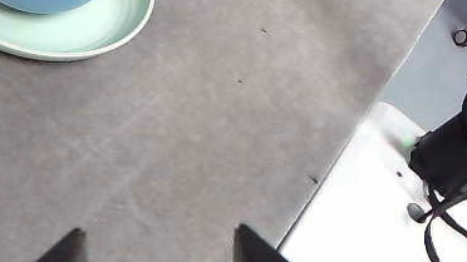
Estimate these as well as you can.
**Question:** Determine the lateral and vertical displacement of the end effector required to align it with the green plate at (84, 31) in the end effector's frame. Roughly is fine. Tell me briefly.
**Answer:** It's 0.06 meters to the left and 0.03 meters down.

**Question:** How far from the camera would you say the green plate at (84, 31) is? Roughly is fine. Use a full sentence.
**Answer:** The image puts the green plate at a depth of 0.46 meters.

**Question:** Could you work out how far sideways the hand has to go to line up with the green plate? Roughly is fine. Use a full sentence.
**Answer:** Relative to the jaws, the side-to-side position of the green plate is 0.06 meters to the left.

